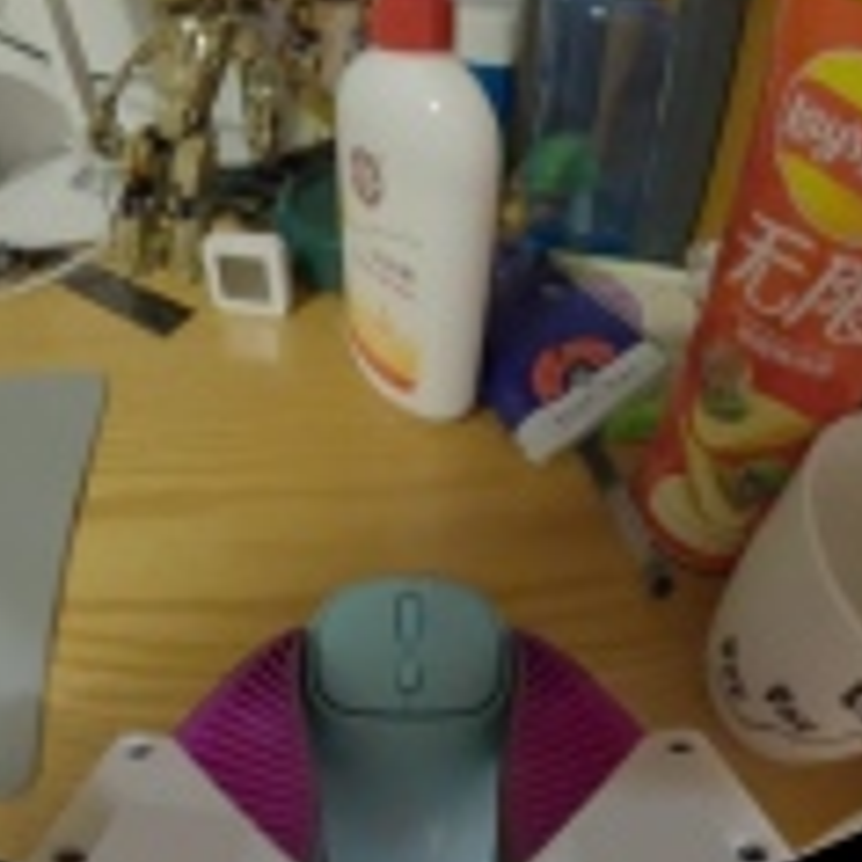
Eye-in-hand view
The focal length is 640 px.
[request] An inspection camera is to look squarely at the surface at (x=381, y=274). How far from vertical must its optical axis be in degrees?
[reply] About 90 degrees.
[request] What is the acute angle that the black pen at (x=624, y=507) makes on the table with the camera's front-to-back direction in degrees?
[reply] About 19 degrees.
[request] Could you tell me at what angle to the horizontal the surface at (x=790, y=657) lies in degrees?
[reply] About 88 degrees.
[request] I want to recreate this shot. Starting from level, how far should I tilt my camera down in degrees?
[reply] About 48 degrees.
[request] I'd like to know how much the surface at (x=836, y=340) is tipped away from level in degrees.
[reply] About 90 degrees.
